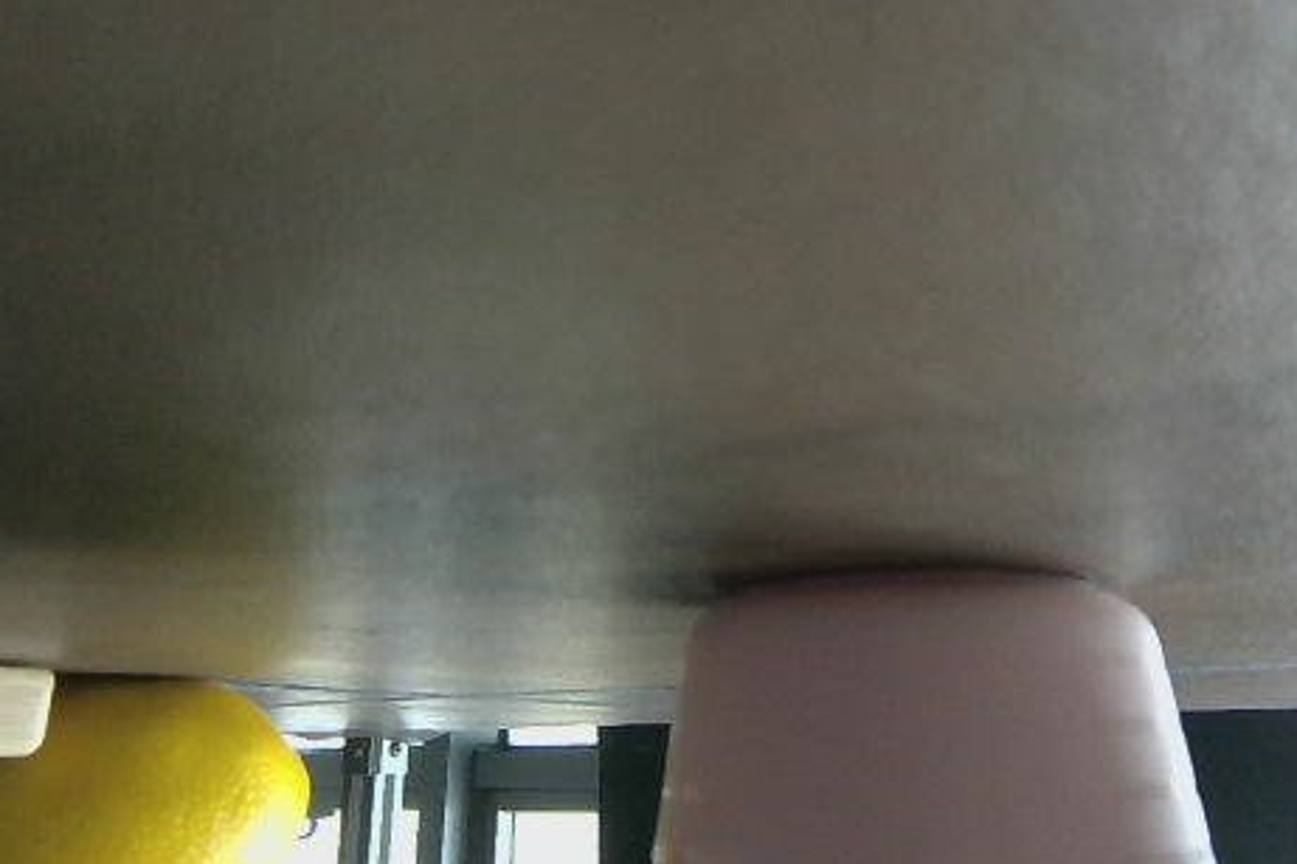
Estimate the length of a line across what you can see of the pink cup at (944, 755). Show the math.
Physical span ≈ 4.9 cm
Edge pixels: (671, 755), (1185, 755)
Span in the image = 1185 - 671 = 514 px
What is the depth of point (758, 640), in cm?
12.9
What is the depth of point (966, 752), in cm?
11.2
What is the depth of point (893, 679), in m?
0.12
